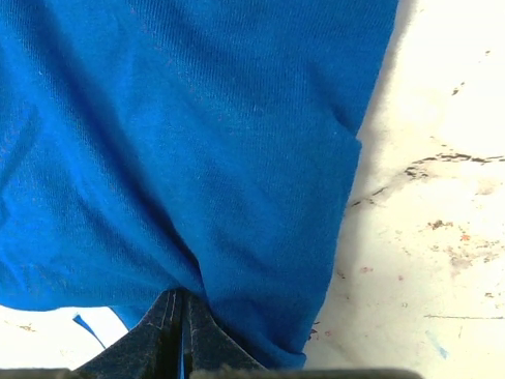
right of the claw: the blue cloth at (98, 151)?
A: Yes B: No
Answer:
B
